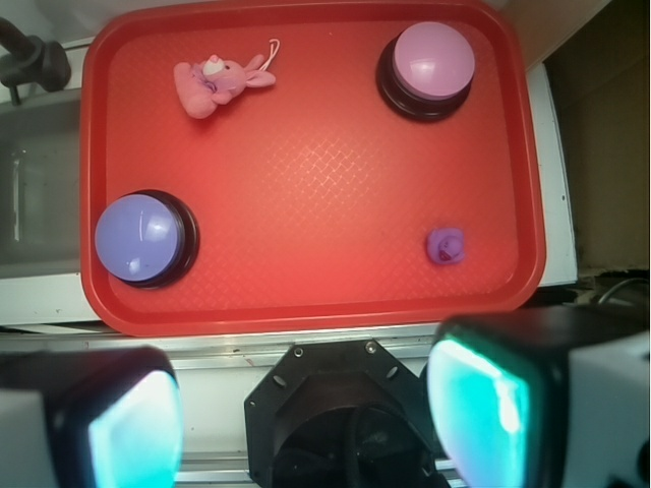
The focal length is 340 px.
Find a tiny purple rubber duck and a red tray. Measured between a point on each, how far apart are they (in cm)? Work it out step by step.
Tiny purple rubber duck: at (446, 245), depth ≈ 28.0 cm
Red tray: at (326, 192), depth ≈ 29.8 cm
Gap across the image ≈ 11.0 cm
Depth gap = 29.8 - 28.0 = 1.8 cm
Total distance = sqrt(gap across the image^2 + depth gap^2) = sqrt(11.0^2 + 1.8^2) = 11.1 cm
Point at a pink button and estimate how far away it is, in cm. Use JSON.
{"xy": [430, 63], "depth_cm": 27.6}
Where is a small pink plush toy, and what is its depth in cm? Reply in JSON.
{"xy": [217, 80], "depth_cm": 27.5}
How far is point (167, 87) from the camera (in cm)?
29.9
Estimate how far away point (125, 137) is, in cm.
29.5
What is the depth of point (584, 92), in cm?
29.3
